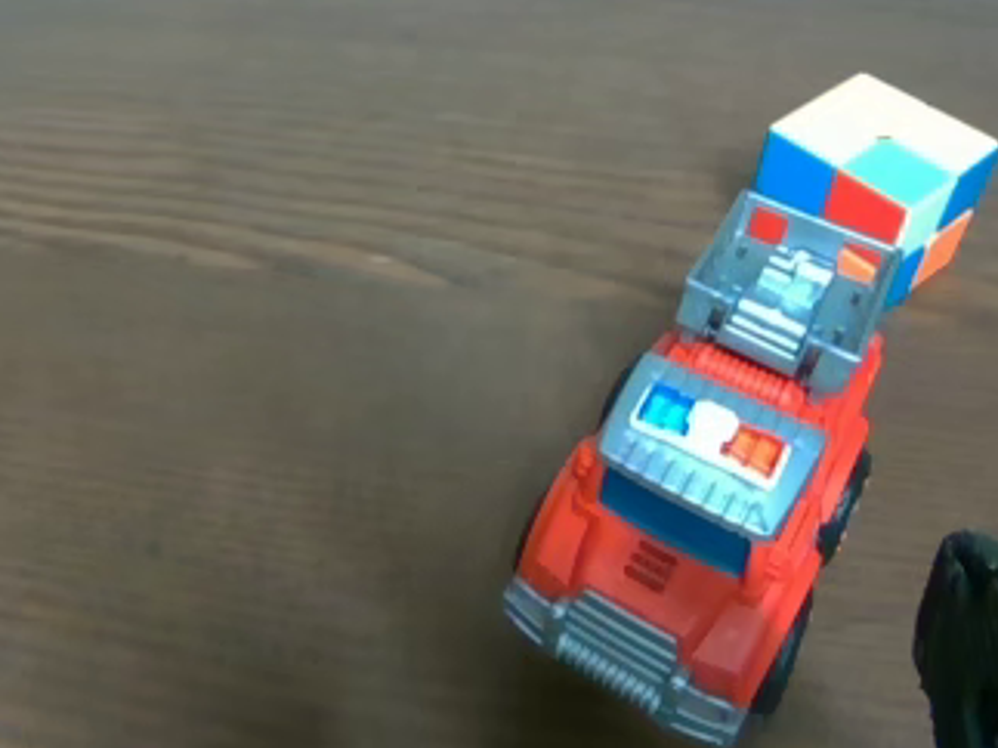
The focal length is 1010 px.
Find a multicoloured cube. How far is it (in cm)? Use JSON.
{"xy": [872, 159], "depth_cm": 29.4}
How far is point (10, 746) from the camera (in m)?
0.223
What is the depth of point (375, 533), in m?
0.262
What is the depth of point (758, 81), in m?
0.412
